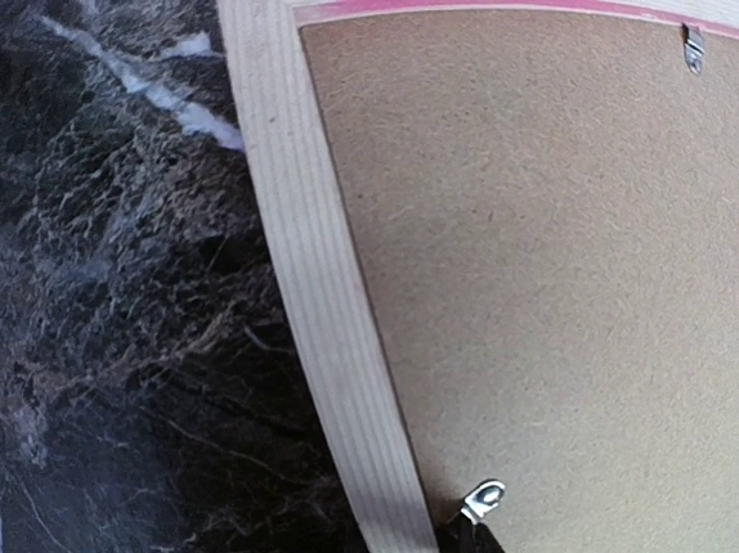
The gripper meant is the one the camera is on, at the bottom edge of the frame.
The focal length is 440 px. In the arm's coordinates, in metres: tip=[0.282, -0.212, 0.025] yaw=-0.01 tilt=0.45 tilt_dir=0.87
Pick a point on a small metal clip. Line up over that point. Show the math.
Small metal clip: pixel (693, 41)
Where the gripper would land: (411, 544)
Offset right in the picture ~ 0.111 m
Offset up in the picture ~ 0.146 m
Picture right, in the arm's axes = (cos(yaw), sin(yaw)) = (cos(-0.01), sin(-0.01)) = (1.000, -0.010)
Picture up, in the arm's axes = (-sin(yaw), cos(yaw)) = (0.010, 1.000)
Move = offset right * picture right + offset up * picture up = 0.111 * (1.000, -0.010) + 0.146 * (0.010, 1.000) = (0.112, 0.145) m
Goal = tip + move = (0.282, -0.212) + (0.112, 0.145) = (0.394, -0.067) m
Length of the move = sqrt(0.112**2 + 0.145**2) = 0.183 m
Already lined up (within 0.02 m)? 0.183 >= 0.02, so no
